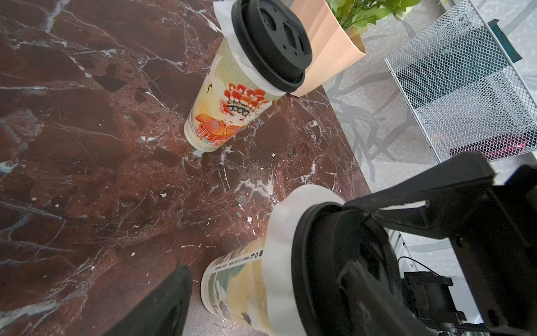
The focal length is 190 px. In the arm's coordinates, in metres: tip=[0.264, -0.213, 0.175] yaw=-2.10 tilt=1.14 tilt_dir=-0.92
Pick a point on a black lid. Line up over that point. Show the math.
Black lid: at (328, 262)
Where the gripper would land: (172, 280)
Error right in the image ≈ 0.023 m
Error up in the image ≈ 0.005 m
Image right, in the arm's axes = (cos(yaw), sin(yaw)) = (cos(-2.10), sin(-2.10)) = (-0.505, -0.863)
Image up, in the arm's axes = (-sin(yaw), cos(yaw)) = (0.863, -0.505)
Move = error right × image right + error up × image up = 0.023 × (-0.505, -0.863) + 0.005 × (0.863, -0.505) = (-0.007, -0.022) m
Goal = tip + move = (0.264, -0.213) + (-0.007, -0.022) = (0.257, -0.235) m
Distance to move = √((-0.007)² + (-0.022)²) = 0.023 m
Lined up already (within 0.02 m)? 0.023 ≥ 0.02, so no
